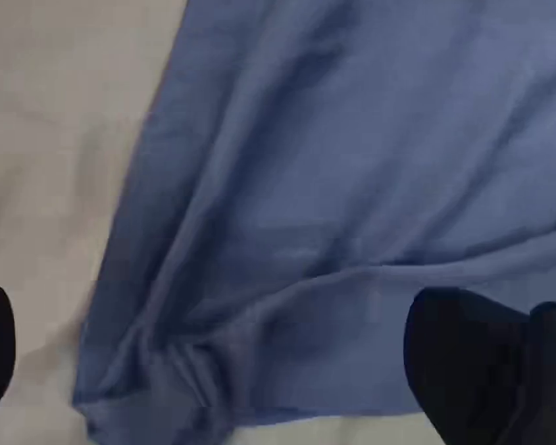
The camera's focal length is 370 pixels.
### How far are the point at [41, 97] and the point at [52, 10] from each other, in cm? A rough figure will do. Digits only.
5

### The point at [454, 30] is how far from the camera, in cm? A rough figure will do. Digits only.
20

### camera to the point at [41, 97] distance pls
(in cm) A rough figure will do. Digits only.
14

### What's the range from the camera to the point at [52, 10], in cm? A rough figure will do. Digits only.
14

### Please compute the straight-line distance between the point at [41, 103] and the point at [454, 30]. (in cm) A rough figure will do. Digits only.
24

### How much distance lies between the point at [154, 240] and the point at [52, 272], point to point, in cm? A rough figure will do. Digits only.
5

